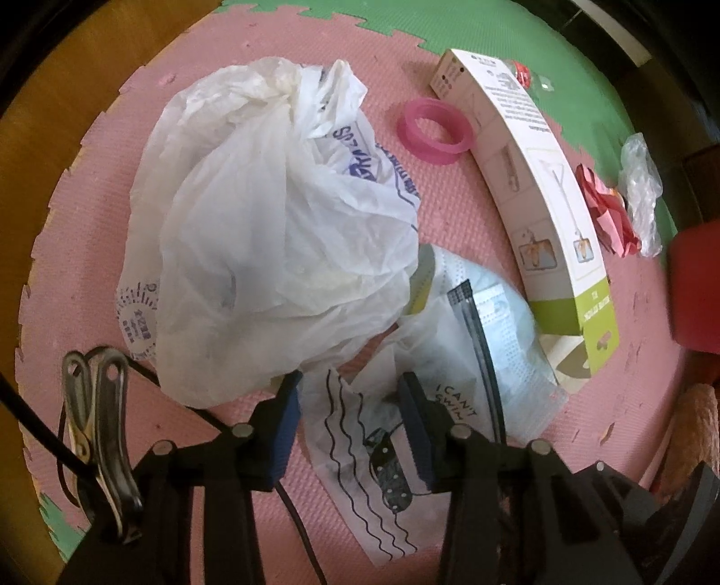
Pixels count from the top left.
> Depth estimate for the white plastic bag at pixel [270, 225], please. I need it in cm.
Roughly 8 centimeters from the viewpoint.
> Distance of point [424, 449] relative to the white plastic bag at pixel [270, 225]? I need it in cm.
Around 9 centimeters, point to point.
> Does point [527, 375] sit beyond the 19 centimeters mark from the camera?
no
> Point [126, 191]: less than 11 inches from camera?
yes
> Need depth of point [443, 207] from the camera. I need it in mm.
Estimated at 143 millimeters.
